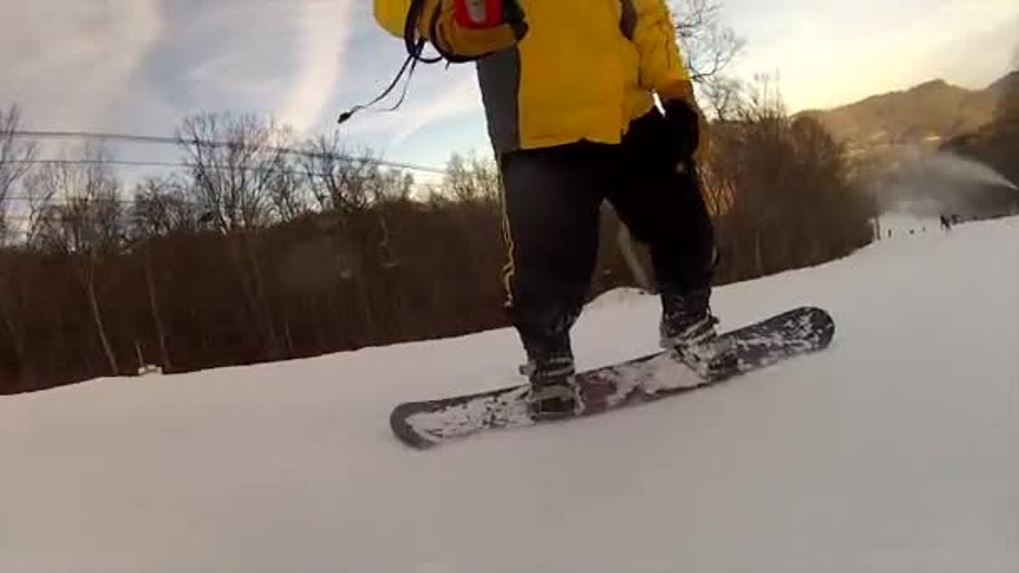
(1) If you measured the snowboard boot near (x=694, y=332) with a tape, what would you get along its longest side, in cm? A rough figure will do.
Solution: 32
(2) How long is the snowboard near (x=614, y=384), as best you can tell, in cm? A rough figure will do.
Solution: 140
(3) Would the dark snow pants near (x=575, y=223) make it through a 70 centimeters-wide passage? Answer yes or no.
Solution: Yes
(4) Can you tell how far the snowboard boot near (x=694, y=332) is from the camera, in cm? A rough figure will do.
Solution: 449
